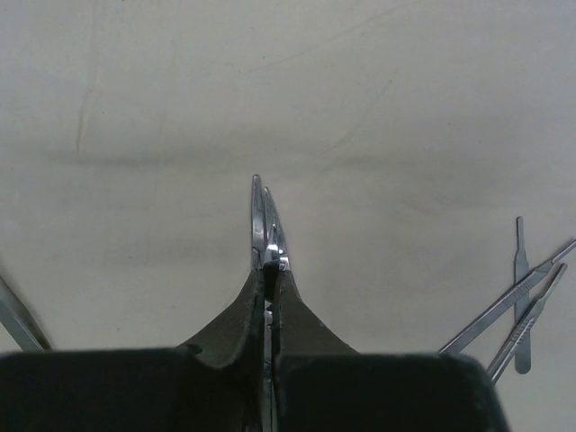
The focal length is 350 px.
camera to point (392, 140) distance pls 205 mm
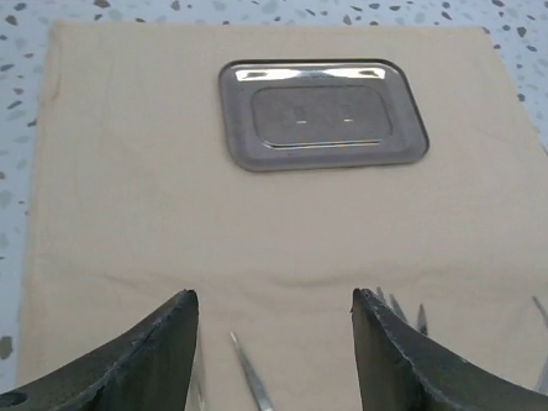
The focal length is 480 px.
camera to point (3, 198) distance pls 491 mm
